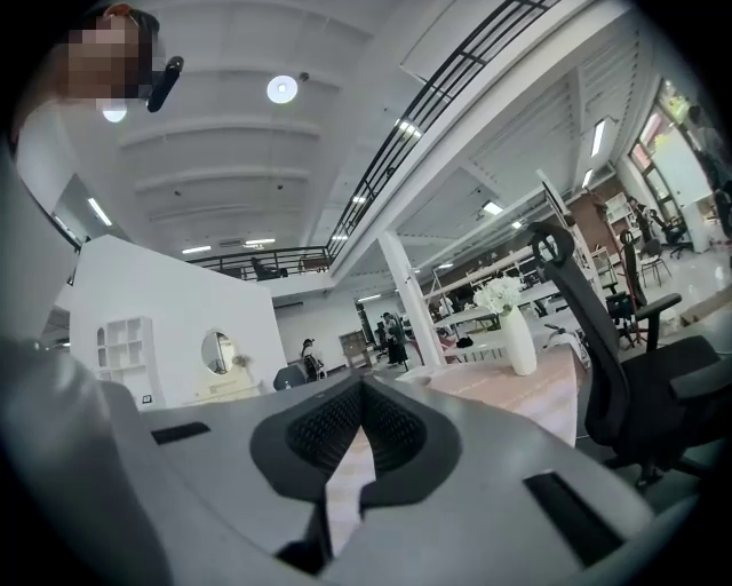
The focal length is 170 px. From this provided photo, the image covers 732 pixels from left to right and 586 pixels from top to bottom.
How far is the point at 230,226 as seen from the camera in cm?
565.9

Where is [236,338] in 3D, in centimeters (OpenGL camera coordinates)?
(-178.8, -66.7, -206.5)

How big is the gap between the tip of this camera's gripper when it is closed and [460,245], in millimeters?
2232

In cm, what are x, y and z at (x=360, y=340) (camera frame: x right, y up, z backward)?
(-9.4, -166.8, -565.9)

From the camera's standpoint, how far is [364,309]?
6.163 meters

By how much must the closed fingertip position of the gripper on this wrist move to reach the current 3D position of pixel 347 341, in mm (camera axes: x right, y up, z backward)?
(-525, -1589, -5322)

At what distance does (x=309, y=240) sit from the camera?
6.739m

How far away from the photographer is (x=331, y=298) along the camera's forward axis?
577.6 centimetres

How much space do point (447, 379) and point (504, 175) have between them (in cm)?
358.6

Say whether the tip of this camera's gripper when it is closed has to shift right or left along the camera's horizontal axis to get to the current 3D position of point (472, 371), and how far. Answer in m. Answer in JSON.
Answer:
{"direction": "right", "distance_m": 0.401}

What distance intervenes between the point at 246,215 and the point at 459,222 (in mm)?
7153

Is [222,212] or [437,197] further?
[222,212]

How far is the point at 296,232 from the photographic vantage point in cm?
764.1

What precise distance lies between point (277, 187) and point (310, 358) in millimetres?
5369

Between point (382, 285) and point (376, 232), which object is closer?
point (376, 232)

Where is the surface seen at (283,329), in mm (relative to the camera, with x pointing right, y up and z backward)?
(-2365, -1127, -4753)

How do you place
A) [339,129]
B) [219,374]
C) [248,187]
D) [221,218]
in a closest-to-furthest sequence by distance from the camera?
[219,374], [339,129], [248,187], [221,218]

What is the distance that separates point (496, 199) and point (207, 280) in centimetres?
541.9

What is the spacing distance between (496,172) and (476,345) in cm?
276.1

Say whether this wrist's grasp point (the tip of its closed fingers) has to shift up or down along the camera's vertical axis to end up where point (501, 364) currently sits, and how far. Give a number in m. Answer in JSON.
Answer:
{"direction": "down", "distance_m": 0.196}

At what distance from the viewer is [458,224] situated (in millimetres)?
3750

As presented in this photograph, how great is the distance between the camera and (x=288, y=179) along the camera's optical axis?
491.9 cm

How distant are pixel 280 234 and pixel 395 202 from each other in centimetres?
679.0

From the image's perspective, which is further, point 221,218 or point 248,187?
point 221,218

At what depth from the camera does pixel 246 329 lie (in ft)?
7.170

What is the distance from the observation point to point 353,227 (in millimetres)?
3985

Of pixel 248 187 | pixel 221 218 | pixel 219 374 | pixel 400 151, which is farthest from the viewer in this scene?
pixel 221 218
